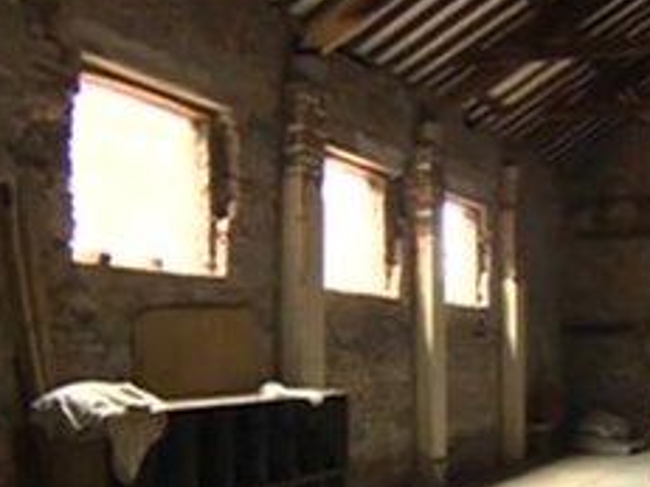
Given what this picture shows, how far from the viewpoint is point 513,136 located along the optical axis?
10.9 metres

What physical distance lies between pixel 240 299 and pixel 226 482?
1452mm

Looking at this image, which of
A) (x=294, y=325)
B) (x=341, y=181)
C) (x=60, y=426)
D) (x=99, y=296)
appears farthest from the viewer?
(x=341, y=181)

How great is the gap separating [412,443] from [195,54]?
13.5 feet

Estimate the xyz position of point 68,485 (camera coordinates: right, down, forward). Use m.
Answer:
(-1.13, 1.10, 4.60)

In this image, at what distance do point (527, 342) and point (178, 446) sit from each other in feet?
23.0

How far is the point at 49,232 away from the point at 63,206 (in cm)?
15

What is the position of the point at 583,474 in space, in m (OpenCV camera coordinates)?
(2.61, 2.35, 9.38)

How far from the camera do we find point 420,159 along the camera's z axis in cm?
888

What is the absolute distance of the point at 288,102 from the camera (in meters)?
7.10

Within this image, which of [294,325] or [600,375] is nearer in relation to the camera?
[294,325]

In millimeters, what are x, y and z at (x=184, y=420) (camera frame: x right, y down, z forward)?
(-706, 927, 5181)

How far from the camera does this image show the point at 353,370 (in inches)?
311

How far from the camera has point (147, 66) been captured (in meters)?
5.87

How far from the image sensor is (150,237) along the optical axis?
20.1ft

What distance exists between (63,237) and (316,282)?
2241 millimetres

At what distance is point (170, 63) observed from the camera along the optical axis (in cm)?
602

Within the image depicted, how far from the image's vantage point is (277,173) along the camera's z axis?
276 inches

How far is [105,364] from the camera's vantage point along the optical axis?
18.0 ft

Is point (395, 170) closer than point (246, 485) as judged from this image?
No

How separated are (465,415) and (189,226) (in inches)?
176

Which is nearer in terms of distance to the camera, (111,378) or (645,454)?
(111,378)

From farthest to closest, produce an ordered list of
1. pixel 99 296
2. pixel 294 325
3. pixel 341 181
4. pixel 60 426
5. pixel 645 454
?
pixel 645 454
pixel 341 181
pixel 294 325
pixel 99 296
pixel 60 426
